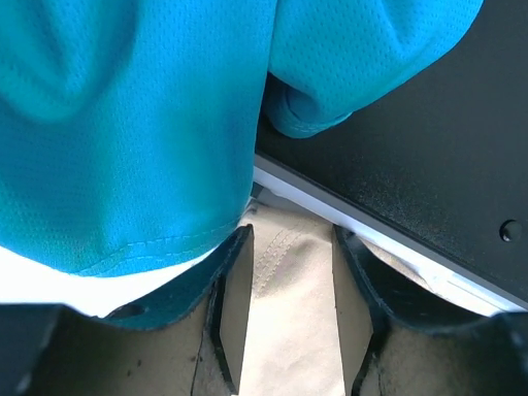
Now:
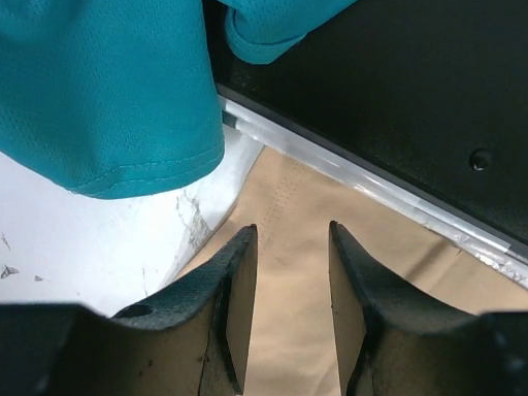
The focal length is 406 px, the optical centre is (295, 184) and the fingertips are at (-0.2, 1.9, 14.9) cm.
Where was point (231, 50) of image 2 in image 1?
[274, 127]
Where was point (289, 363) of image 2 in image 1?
out of view
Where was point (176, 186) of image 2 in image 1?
[188, 259]
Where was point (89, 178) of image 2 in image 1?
[93, 261]
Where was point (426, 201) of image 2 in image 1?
[448, 270]
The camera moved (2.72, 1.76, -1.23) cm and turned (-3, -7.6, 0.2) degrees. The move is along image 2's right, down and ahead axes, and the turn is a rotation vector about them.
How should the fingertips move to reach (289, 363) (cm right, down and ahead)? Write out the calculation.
In image 1: out of view, so can't triangulate
Depth ≈ 22.3 cm
Right of the camera = (x - centre x) × depth / focal length = (289 - 295) × 22.3 / 406 = -0.3 cm
Down from the camera = (y - centre y) × depth / focal length = (363 - 184) × 22.3 / 406 = 9.8 cm
From the fingertips = (right, down, depth) - fingertips = (-0.3, 9.8, 22.3) - (-0.2, 1.9, 14.9) = (-0.1, 7.9, 7.4) cm
Between the fingers? no
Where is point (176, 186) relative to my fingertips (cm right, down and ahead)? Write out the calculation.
In image 1: (188, 259)
Lens distortion: small
Without the rotation = (188, 259) rotated by (3, 7.6, -0.2) degrees = (245, 236)
Shift in x = 245 - 176 = 69 px
Pixels from centre = 245 - 295 = -50 px
Depth = (focal length × move right - pixels from centre × move ahead) / shift = (406 × 2.72 - (-50) × (-1.23)) / 69 = (1104.32 - 61.5) / 69 = 1042.82 / 69 = 15.1 cm
Right of the camera = (x - centre x) × depth / focal length = (176 - 295) × 15.1 / 406 = -4.4 cm
Down from the camera = (y - centre y) × depth / focal length = (186 - 184) × 15.1 / 406 = 0.1 cm
From the fingertips = (right, down, depth) - fingertips = (-4.4, 0.1, 15.1) - (-0.2, 1.9, 14.9) = (-4.2, -1.8, 0.2) cm
Between the fingers? maybe
